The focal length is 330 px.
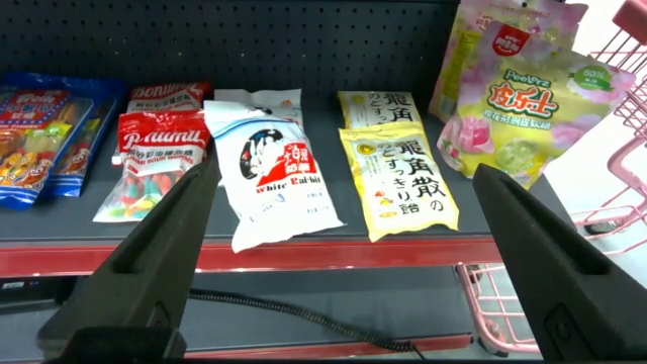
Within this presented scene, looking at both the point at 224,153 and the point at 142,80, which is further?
the point at 142,80

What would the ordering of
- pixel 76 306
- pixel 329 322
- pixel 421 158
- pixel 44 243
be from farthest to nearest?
pixel 329 322 > pixel 421 158 > pixel 44 243 > pixel 76 306

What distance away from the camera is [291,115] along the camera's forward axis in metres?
0.509

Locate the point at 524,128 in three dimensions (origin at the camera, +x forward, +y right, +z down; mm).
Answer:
(415, 257, -74)

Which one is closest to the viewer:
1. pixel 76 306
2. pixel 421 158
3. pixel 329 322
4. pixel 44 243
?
pixel 76 306

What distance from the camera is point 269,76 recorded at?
54.7 centimetres

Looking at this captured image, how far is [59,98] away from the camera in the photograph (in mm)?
480

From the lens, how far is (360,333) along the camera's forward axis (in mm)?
693

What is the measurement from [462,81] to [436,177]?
0.428ft

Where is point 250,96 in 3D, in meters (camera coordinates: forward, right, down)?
(0.519, -0.106, -0.142)

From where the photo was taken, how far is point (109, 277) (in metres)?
0.076

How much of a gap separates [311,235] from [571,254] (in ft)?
1.056

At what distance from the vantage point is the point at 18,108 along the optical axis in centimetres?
46.1

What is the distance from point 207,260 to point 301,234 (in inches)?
4.47

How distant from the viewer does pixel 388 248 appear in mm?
412

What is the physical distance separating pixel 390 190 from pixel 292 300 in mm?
405

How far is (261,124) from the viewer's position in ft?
1.392

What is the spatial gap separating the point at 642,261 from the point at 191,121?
1.236 m

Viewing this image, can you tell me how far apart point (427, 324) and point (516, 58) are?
0.542 m

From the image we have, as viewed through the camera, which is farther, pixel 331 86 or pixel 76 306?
pixel 331 86

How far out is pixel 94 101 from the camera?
1.629ft

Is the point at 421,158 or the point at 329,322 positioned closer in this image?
the point at 421,158

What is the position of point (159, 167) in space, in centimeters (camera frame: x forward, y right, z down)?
(41.7, -19.8, -2.6)
